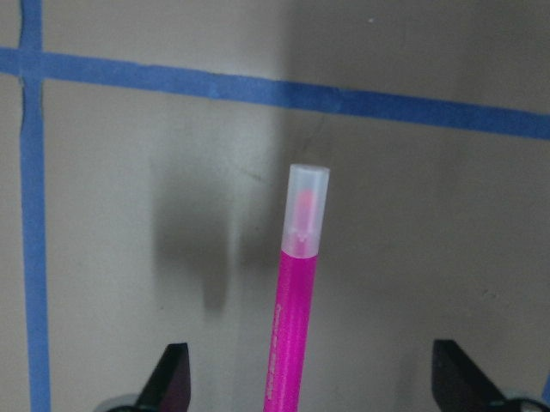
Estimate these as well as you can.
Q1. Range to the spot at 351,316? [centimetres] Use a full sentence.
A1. The distance from the camera to the spot at 351,316 is 18.1 cm.

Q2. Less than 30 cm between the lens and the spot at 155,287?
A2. Yes

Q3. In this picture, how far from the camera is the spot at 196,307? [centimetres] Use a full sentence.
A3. Looking through the camera, the spot at 196,307 is about 18.2 cm away.

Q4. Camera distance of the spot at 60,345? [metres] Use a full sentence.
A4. The range from the camera to the spot at 60,345 is 0.187 m.

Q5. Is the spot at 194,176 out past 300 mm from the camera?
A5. No

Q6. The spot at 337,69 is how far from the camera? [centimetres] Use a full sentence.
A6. In this image, the depth of the spot at 337,69 is roughly 15.5 cm.

